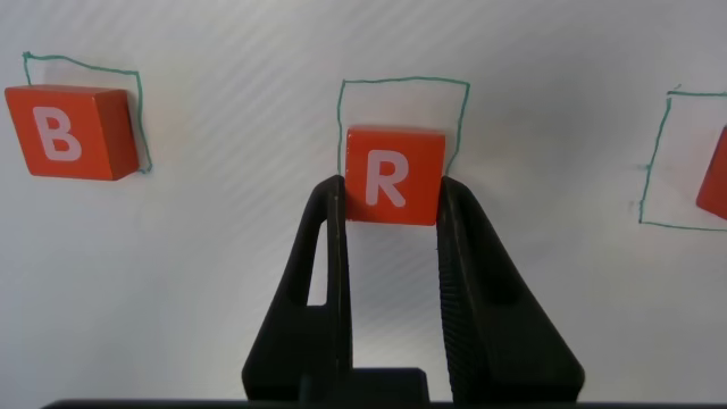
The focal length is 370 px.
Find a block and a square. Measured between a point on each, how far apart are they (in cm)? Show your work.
Block: pixel (72, 123), depth ≈ 11.6 cm
Square: pixel (695, 114), depth ≈ 11.9 cm
Gap in the image plane ≈ 20.2 cm
Depth gap = 11.9 - 11.6 = 0.3 cm
Distance = √(gap in the image plane² + depth gap²) = √(20.2² + 0.3²) = 20.2 cm
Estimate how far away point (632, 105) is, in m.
0.119
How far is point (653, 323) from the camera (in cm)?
15.1
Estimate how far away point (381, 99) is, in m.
0.123
